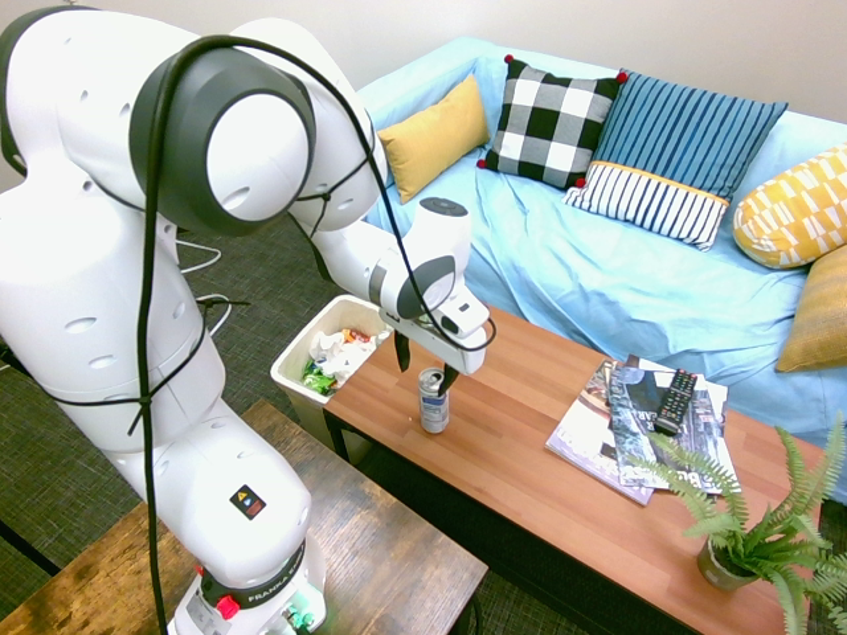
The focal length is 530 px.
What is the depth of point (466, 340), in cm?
78.0
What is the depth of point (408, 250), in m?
0.675
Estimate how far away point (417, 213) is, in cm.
71.0
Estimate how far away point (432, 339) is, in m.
0.843
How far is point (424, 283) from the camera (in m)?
0.664
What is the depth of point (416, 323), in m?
0.853
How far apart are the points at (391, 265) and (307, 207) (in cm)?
20.7
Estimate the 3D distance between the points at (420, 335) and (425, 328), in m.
0.022
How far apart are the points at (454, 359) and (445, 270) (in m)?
0.189
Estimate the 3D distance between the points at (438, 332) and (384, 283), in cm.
18.6
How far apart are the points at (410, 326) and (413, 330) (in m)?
0.008
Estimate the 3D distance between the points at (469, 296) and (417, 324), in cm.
10.2
